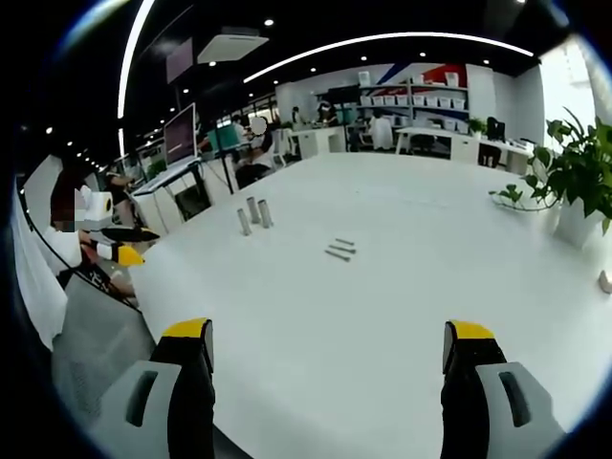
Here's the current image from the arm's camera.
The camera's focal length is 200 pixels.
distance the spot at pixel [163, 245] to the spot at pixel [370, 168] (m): 0.802
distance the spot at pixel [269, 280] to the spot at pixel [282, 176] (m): 0.633
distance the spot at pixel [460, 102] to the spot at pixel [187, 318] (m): 5.636
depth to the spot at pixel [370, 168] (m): 0.780
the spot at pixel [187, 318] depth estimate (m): 0.250
